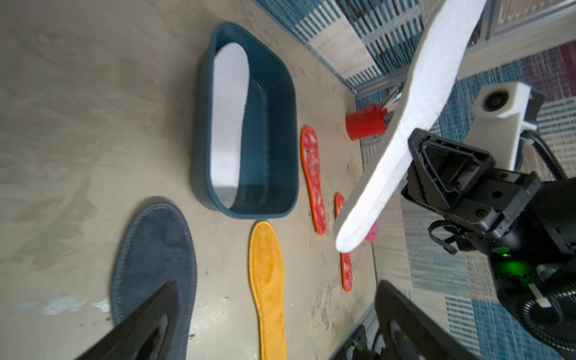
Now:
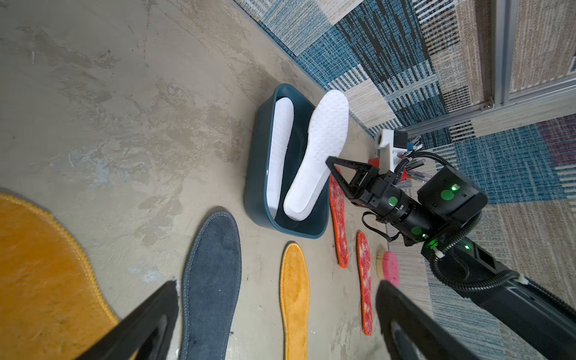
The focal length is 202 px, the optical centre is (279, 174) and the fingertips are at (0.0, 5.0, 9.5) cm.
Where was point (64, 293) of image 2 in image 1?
out of view
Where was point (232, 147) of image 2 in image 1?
[165, 117]
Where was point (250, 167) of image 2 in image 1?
[196, 140]
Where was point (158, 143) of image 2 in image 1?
[33, 123]
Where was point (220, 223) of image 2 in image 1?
[158, 219]
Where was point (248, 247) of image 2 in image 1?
[203, 237]
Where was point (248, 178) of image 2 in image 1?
[194, 156]
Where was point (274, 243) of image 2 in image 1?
[237, 226]
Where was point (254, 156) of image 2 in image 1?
[198, 125]
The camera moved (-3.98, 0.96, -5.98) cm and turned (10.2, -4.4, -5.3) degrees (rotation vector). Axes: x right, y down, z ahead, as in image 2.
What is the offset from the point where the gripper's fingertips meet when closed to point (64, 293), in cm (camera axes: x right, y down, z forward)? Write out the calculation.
In image 1: out of view, so can't triangulate
Depth by eye: about 17.3 cm
Right of the camera: about -18.4 cm
Down from the camera: about 9.6 cm
Offset = (right, down, depth) - fingertips = (-18.4, 9.6, 17.3) - (0.0, 5.0, 9.5) = (-18.4, 4.6, 7.8) cm
Between the fingers? no
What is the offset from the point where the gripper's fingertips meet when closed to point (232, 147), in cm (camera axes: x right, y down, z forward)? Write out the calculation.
In image 1: (165, 117)
Lens distortion: small
Corrected for the turn = (165, 117) rotated by (-10.2, 4.4, 5.3) degrees = (192, 147)
Parallax in x = 192 - 232 = -40 px
Pixels from centre = 192 - 279 = -87 px
Depth = (focal length * move right - pixels from centre * move ahead) / parallax = (202 * (-3.98) - (-87) * (-5.98)) / (-40) = (-803.96 - 520.26) / (-40) = -1324.22 / (-40) = 33.1 cm
Right of the camera: about -7.7 cm
Down from the camera: about -4.2 cm
Offset = (right, down, depth) - fingertips = (-7.7, -4.2, 33.1) - (0.0, 5.0, 9.5) = (-7.7, -9.2, 23.6) cm
Between the fingers? no
